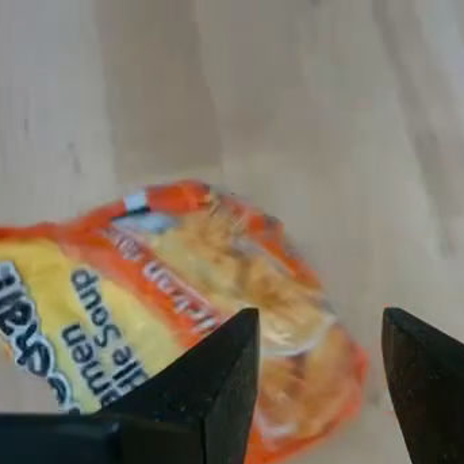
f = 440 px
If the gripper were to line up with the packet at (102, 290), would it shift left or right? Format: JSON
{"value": "left"}
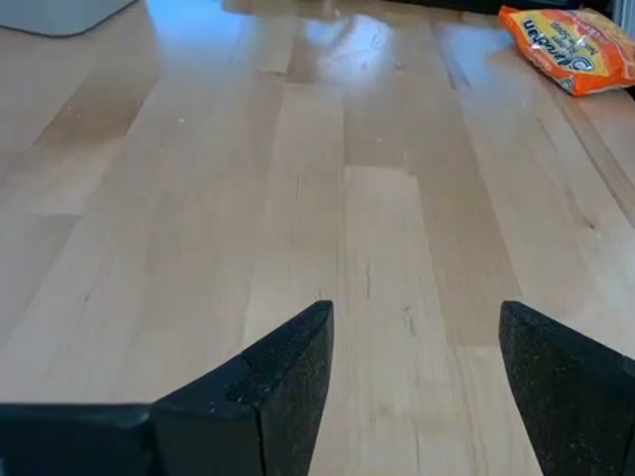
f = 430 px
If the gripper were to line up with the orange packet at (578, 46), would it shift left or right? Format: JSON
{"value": "right"}
